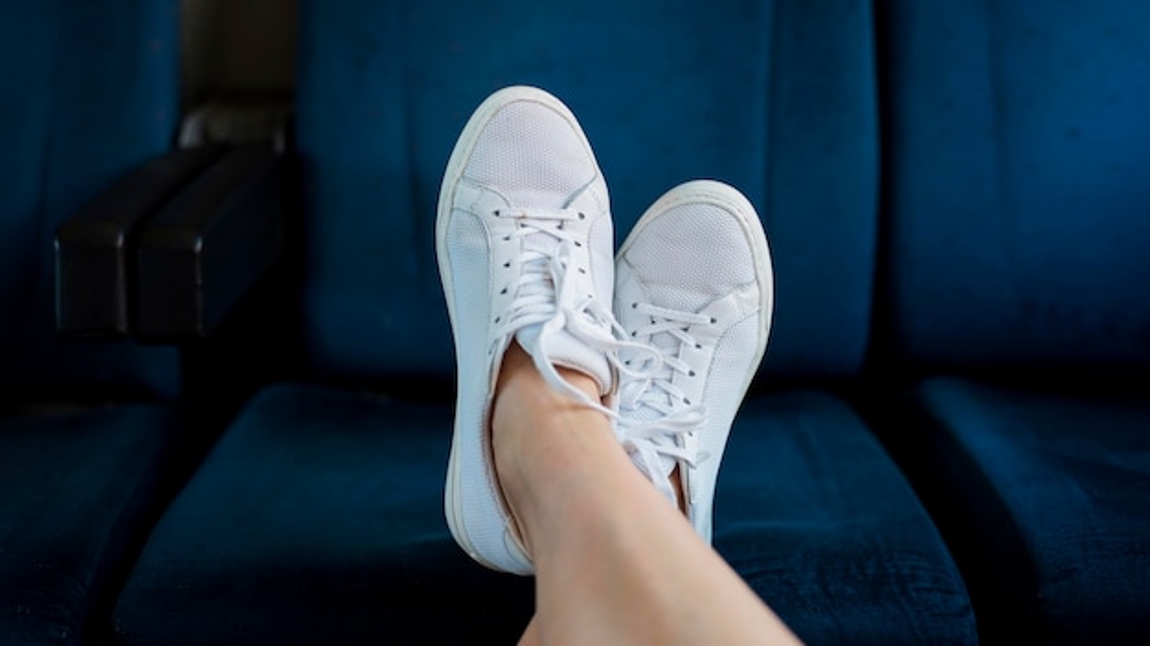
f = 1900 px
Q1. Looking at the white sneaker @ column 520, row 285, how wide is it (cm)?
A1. ~9.7 cm

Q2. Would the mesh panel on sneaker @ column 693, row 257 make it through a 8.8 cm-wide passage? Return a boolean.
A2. True

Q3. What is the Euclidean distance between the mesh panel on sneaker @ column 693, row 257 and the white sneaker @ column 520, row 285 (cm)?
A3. ~12.1 cm

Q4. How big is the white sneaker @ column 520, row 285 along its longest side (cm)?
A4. ~28.1 cm

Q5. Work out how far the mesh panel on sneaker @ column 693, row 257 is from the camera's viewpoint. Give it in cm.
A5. ~113.9 cm

